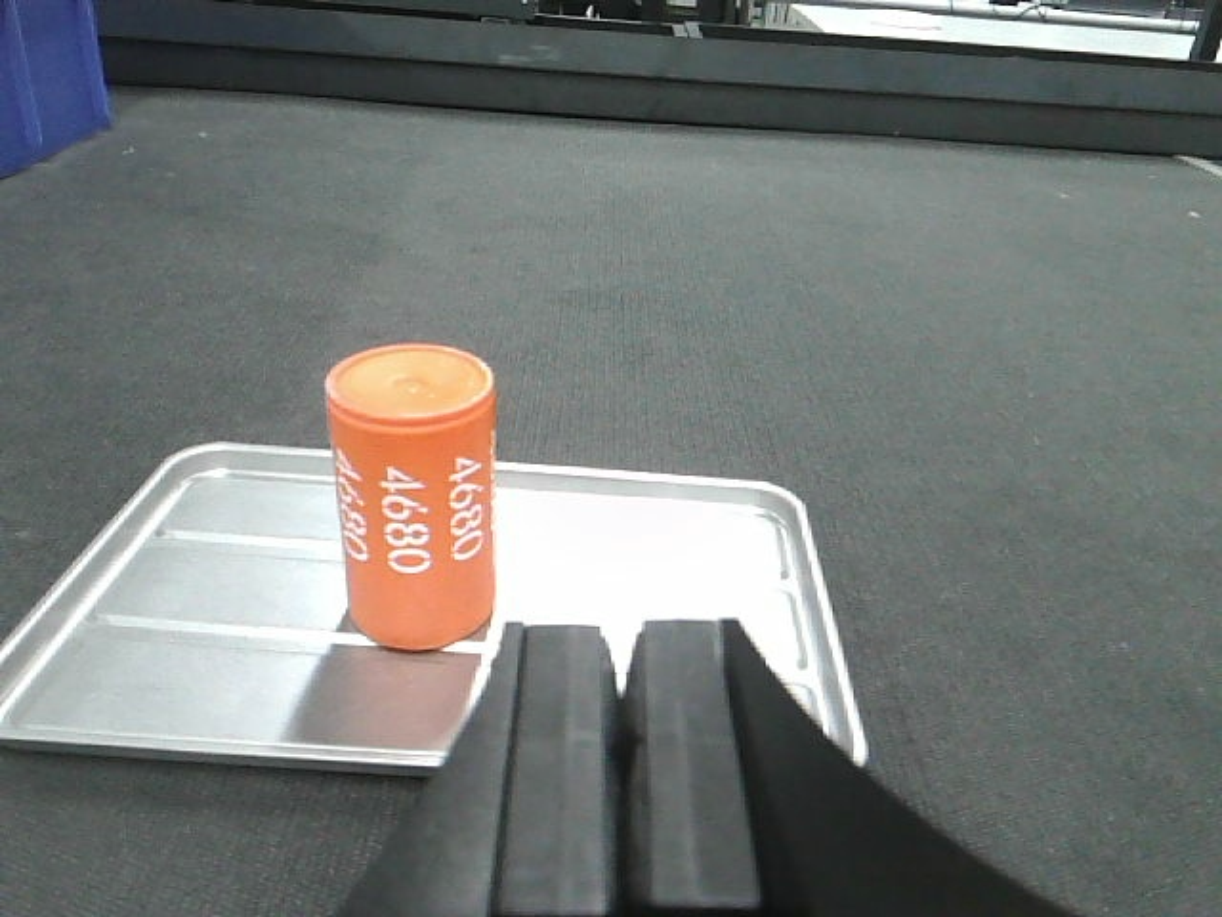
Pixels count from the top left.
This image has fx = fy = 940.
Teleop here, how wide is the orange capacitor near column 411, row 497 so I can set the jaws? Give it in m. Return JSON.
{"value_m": 0.044}
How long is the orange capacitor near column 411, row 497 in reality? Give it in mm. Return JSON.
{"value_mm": 89}
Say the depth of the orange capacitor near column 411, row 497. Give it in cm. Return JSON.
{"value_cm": 25.6}
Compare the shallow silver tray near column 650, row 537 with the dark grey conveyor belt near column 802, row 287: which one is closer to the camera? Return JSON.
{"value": "shallow silver tray"}
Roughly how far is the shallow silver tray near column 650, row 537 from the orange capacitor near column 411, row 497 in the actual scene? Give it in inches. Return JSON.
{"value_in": 4.3}
